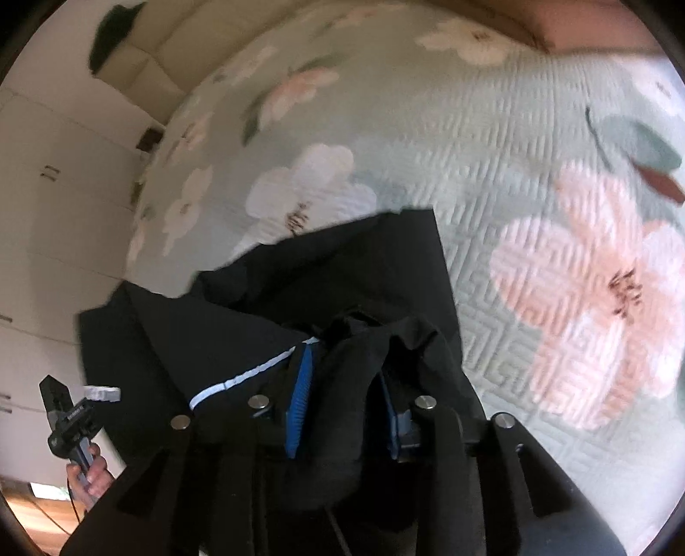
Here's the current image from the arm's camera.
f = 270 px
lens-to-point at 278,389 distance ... 3.2 inches
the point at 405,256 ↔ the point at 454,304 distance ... 1.9 inches
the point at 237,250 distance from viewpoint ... 12.1 inches
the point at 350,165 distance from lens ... 10.2 inches
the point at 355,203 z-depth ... 9.4 inches
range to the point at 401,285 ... 7.0 inches
